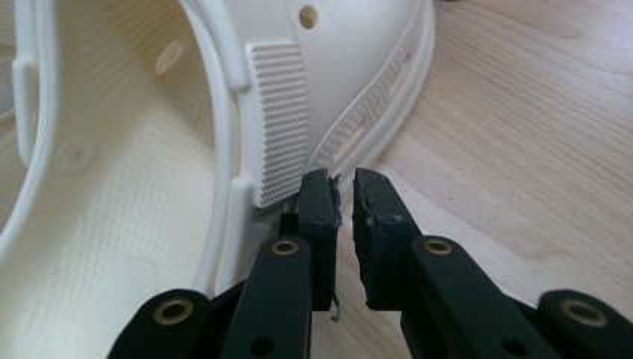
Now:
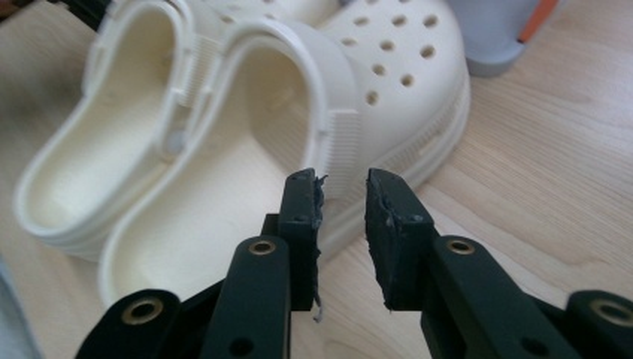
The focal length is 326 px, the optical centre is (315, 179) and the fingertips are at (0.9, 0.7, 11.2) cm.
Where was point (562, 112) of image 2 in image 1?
[543, 52]
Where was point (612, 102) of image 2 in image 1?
[609, 38]
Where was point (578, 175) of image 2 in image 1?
[553, 139]
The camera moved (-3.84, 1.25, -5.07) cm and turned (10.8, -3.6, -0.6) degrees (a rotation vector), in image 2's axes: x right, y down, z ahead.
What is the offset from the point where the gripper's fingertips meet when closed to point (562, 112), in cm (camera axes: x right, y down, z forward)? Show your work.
Match in image 1: (543, 52)
Lens distortion: small
With the camera's turn undone = (543, 52) rotated by (-10.8, 3.6, 0.6) degrees = (562, 117)
Parallax in y = 117 − 112 = 5 px, too small to triangulate
Depth ≈ 21.1 cm
Right of the camera = (x − centre x) × depth ÷ focal length = (562 − 315) × 21.1 ÷ 326 = 16.0 cm
Down from the camera = (y − centre y) × depth ÷ focal length = (112 − 179) × 21.1 ÷ 326 = -4.3 cm
Offset = (right, down, depth) − fingertips = (16.0, -4.3, 21.1) − (0.9, 0.7, 11.2) = (15.1, -5.0, 9.9) cm
Between the fingers? no
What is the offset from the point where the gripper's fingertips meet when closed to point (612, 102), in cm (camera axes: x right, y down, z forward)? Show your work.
Match in image 1: (609, 38)
Lens distortion: small, but the shift is too small to rely on once the turn is undone
Depth ≈ 20.8 cm
Right of the camera ≈ 19.2 cm
Down from the camera ≈ -4.9 cm
Offset = (right, down, depth) − fingertips = (19.2, -4.9, 20.8) − (0.9, 0.7, 11.2) = (18.3, -5.6, 9.6) cm
Between the fingers? no
